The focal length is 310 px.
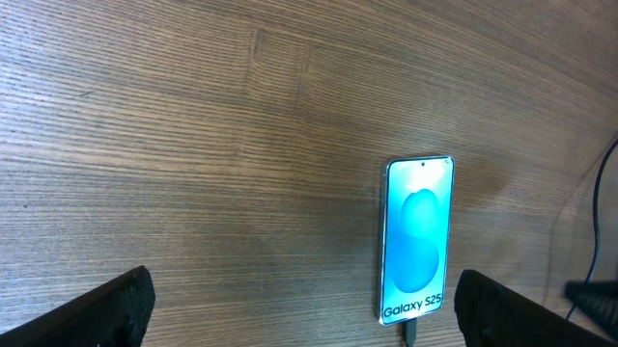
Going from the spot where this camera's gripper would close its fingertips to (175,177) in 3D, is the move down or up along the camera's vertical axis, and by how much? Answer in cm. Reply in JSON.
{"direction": "up", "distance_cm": 3.2}

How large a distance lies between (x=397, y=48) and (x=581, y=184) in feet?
1.017

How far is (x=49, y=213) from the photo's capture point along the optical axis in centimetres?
16.9

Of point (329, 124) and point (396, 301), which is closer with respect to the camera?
point (329, 124)

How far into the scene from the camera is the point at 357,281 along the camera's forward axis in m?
0.259

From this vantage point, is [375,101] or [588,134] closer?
[375,101]

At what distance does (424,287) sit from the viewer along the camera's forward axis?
0.278 meters

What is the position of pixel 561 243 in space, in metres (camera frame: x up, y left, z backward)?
(-0.083, -0.304, -0.373)

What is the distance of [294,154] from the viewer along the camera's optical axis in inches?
8.66

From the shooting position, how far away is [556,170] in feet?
1.136

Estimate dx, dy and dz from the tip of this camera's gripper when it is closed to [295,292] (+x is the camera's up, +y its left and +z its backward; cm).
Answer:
(-5.6, 0.9, -14.3)

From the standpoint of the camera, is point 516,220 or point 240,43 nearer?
point 240,43

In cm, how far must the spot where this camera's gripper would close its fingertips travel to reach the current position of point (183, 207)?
12.8

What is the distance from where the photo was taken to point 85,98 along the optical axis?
0.167 metres

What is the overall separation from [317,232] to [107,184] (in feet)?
0.460

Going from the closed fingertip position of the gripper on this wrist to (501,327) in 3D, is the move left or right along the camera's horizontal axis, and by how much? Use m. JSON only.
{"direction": "right", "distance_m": 0.047}

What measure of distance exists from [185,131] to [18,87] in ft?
0.264

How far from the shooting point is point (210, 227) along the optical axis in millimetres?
204

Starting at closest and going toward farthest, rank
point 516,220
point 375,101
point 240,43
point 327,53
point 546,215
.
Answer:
point 240,43 < point 327,53 < point 375,101 < point 516,220 < point 546,215

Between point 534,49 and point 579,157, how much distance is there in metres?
0.153

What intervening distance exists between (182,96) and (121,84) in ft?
0.106

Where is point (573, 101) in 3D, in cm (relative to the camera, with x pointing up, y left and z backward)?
(8.0, -28.9, -33.9)

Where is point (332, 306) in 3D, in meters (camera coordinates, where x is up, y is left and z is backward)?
(-0.107, -0.019, -0.253)

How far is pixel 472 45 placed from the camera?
269 mm

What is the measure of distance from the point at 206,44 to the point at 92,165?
0.095 meters

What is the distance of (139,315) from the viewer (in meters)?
0.087

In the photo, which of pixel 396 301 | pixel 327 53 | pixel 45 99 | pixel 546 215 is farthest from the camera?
pixel 546 215
